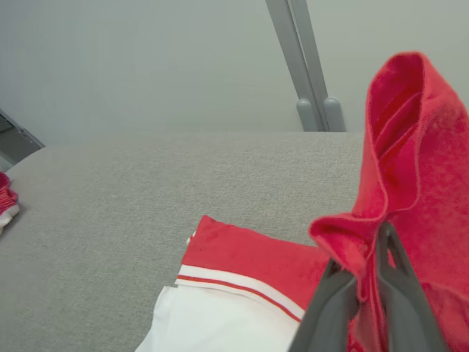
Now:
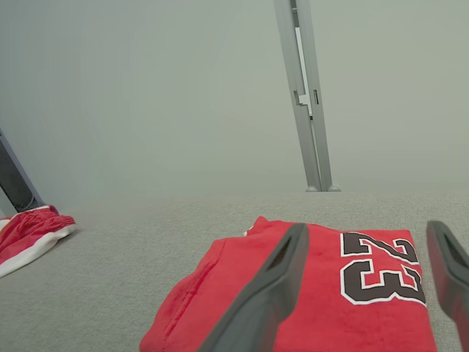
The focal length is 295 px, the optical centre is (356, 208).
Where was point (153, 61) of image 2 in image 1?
out of view
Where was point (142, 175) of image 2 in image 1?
[106, 93]
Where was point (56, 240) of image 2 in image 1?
[0, 228]
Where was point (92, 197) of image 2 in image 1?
[64, 119]
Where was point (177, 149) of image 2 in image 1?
[133, 59]
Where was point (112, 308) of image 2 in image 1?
[53, 349]
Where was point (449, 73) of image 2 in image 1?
out of view
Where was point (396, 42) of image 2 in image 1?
out of view
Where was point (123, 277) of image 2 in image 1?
[63, 298]
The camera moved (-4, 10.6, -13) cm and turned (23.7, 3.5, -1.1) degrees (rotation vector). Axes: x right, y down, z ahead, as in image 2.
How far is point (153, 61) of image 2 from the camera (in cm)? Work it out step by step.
Same point in image 1: out of view, so can't triangulate
Depth by eye: about 75.2 cm
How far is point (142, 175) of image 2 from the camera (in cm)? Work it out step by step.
Same point in image 1: (106, 93)
Lens distortion: too large to triangulate
Depth by eye: about 92.3 cm
